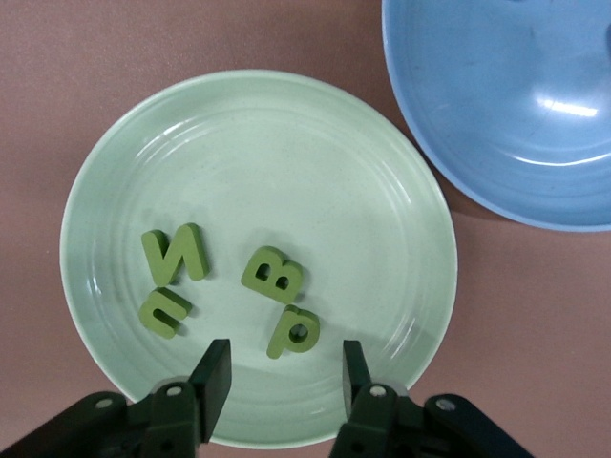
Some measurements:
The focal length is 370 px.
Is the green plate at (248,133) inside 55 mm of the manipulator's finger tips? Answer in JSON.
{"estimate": false}
